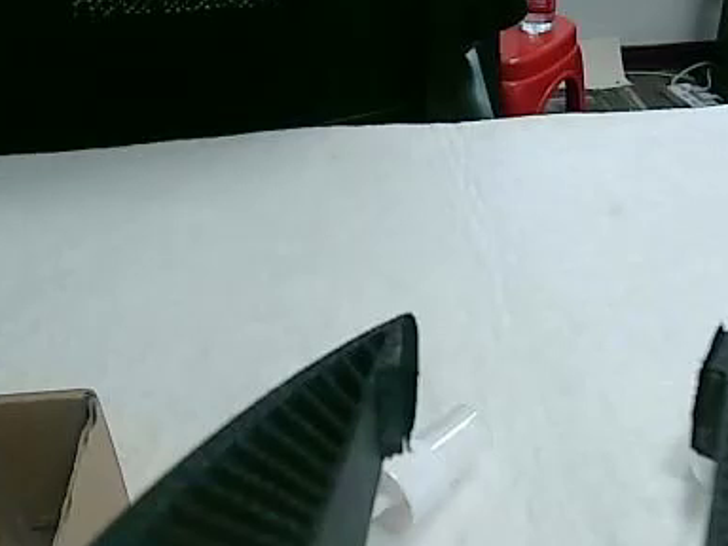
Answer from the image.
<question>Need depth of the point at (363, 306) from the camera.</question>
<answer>0.358 metres.</answer>
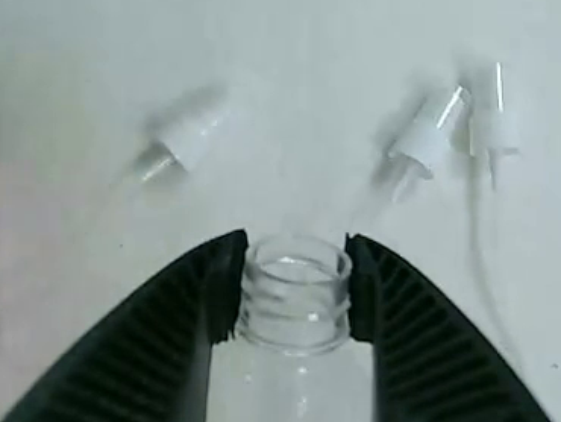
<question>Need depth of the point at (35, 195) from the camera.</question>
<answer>0.300 metres.</answer>
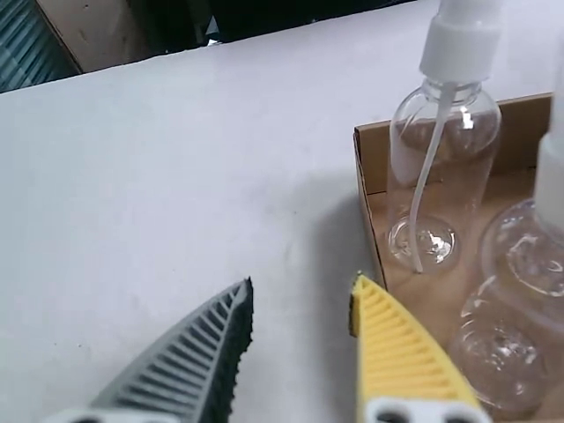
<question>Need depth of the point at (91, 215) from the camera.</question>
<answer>0.376 metres.</answer>
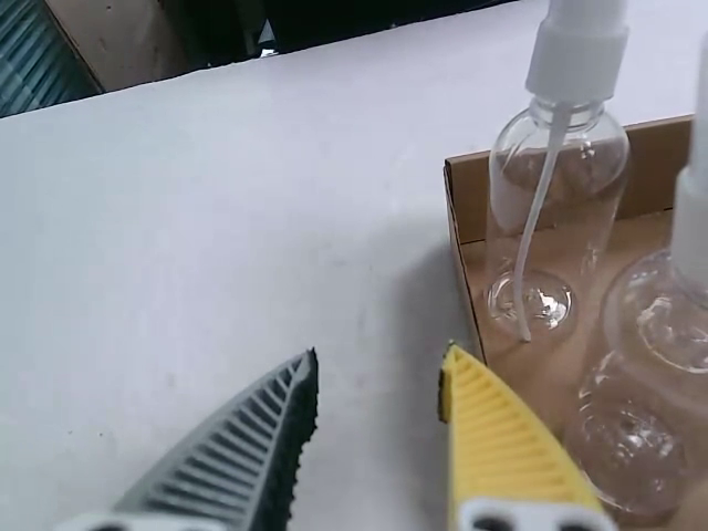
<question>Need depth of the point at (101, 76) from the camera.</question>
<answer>1.362 metres.</answer>
